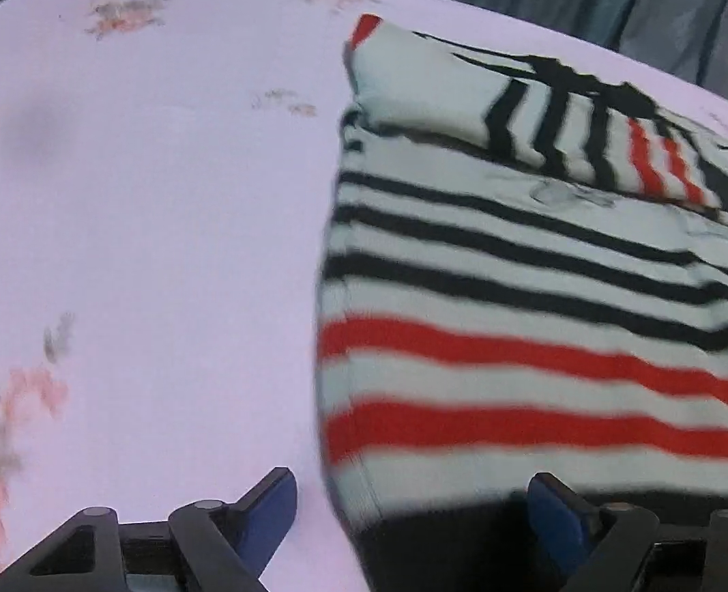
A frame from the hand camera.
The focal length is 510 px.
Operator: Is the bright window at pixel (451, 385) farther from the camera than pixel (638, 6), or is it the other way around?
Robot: This photo doesn't show any bright window.
Operator: Any pale pink sheet in view?
Robot: Yes
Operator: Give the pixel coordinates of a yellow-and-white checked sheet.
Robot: I can't find the yellow-and-white checked sheet in this picture.
